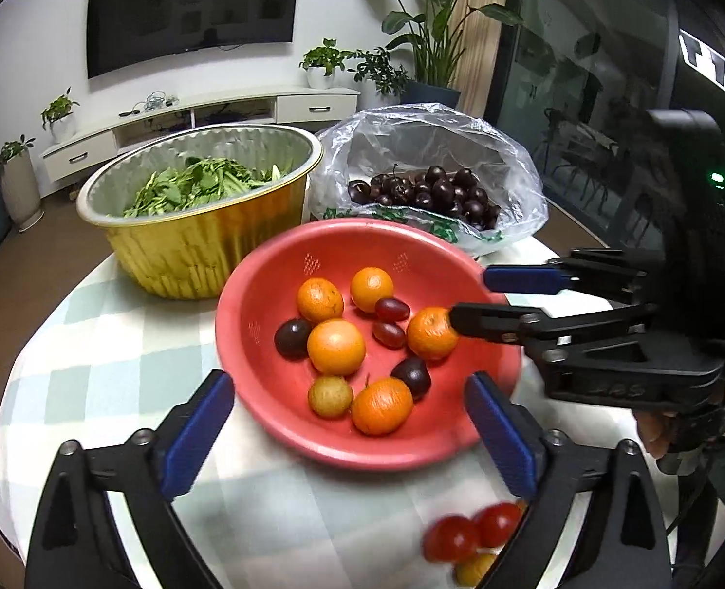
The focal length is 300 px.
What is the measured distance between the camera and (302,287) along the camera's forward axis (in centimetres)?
22.1

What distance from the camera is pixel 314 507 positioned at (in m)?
0.140

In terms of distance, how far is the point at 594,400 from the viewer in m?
0.079

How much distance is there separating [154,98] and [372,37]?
1.517 meters

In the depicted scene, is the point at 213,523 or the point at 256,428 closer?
the point at 213,523

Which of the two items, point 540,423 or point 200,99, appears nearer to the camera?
point 540,423

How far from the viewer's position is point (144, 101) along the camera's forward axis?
117.8 cm

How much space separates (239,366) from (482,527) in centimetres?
16.4

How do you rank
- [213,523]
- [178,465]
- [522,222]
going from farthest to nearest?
[522,222] > [213,523] > [178,465]

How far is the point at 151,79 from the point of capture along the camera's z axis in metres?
1.109

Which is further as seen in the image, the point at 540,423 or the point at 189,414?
the point at 540,423

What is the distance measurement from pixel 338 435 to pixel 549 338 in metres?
0.101

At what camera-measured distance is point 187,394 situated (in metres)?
0.174

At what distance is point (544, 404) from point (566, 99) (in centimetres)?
263.6

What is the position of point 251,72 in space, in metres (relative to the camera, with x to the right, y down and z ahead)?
(-0.686, -1.414, 1.427)

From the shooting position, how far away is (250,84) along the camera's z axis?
1.486 meters

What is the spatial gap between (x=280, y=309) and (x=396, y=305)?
85 mm

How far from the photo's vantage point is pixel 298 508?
0.138m

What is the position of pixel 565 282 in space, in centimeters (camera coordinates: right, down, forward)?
(12.0, -0.7, 14.8)

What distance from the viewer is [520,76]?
1.815 metres

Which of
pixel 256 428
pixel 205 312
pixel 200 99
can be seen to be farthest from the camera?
pixel 200 99

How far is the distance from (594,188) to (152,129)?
10.183 ft

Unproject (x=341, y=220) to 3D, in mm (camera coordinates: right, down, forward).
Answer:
(-17, -61, 242)
